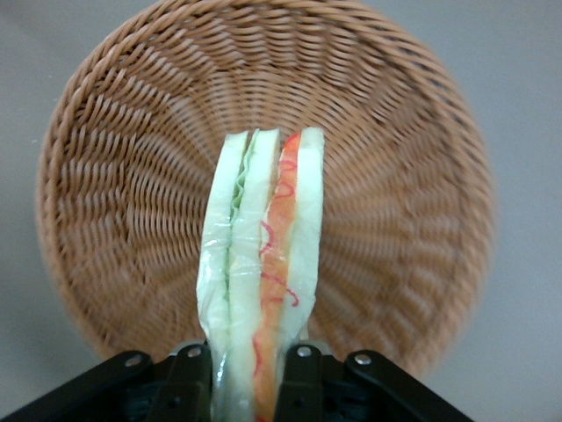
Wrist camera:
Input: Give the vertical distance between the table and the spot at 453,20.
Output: approx. 0.0 in
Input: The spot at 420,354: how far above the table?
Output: approx. 2.2 in
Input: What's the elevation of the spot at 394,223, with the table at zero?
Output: approx. 0.6 in
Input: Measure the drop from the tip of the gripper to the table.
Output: approx. 4.4 in
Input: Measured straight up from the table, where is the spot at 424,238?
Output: approx. 1.1 in
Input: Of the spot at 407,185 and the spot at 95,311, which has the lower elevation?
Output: the spot at 407,185
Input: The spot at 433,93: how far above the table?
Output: approx. 2.2 in
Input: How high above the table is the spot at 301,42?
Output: approx. 1.3 in
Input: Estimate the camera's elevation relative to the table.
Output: approx. 10.4 in
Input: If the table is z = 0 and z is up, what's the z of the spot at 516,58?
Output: approx. 0.0 in
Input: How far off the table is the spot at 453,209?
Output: approx. 1.8 in
